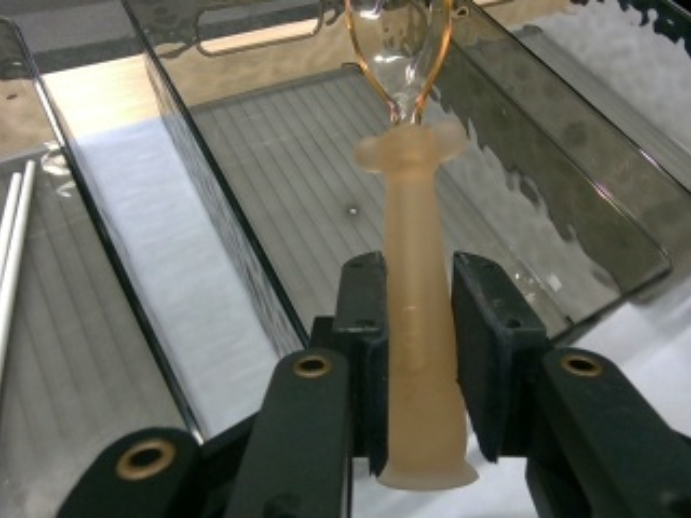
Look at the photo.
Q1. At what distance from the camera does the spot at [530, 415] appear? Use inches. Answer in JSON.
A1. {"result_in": 2.9}

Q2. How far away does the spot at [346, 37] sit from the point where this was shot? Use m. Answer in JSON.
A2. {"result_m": 0.337}

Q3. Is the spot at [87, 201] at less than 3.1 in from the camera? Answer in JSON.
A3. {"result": false}

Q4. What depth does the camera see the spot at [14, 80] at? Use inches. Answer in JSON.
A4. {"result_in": 9.8}

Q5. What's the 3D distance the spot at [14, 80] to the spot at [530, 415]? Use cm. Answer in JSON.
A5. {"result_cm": 28.8}

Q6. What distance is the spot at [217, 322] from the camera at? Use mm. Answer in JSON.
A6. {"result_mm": 236}

